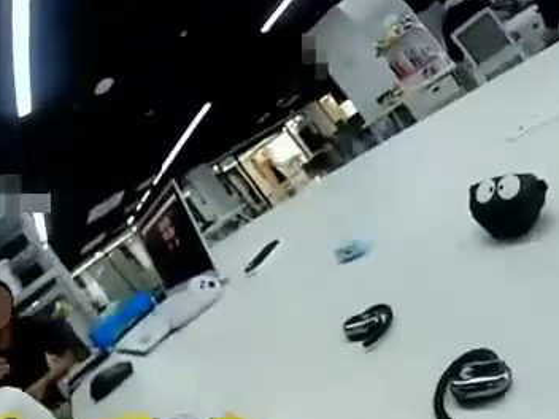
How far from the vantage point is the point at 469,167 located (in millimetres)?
394

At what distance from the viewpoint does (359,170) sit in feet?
3.02

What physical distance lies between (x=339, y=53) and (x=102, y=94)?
3.53m

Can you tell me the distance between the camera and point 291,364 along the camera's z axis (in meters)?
0.26

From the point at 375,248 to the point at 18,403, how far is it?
0.37 metres

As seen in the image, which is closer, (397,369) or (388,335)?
(397,369)

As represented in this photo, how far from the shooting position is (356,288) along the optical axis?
1.048 feet

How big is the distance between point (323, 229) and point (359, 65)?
15.873 feet

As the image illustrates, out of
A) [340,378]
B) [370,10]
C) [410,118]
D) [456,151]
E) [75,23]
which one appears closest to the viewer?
[340,378]

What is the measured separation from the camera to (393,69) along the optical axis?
3.48 metres

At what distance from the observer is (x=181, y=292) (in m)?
0.87

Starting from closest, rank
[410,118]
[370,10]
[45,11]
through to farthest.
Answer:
[45,11] → [370,10] → [410,118]

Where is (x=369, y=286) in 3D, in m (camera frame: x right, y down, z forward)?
(0.087, 0.069, 0.306)

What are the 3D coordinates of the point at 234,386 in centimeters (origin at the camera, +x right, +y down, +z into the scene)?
(-3.5, 16.2, 27.6)

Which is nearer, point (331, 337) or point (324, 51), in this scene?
point (331, 337)

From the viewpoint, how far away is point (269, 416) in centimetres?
20.6

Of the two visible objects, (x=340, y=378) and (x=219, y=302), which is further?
(x=219, y=302)

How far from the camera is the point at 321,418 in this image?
17.8 cm

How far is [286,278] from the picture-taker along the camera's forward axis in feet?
1.59

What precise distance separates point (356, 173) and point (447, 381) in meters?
0.79

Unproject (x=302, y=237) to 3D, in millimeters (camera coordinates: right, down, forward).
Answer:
(46, 54, 671)

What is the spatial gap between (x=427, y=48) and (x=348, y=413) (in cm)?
387.2

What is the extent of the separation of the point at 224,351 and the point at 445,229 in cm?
28.3
